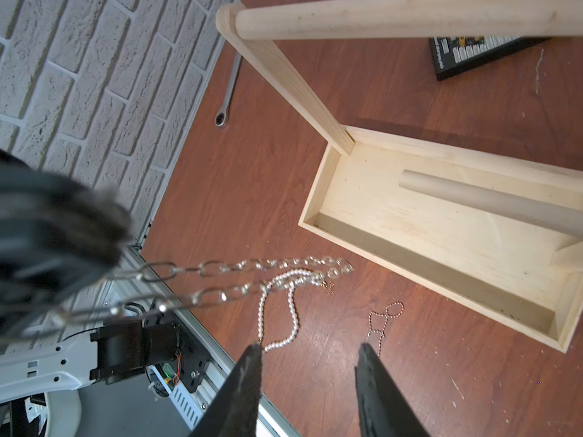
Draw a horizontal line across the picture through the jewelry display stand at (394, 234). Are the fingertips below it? yes
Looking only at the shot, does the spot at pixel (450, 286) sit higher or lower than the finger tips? higher
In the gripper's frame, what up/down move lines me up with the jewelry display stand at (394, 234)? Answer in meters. down by 0.089
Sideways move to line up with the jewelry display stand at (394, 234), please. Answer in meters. right by 0.108
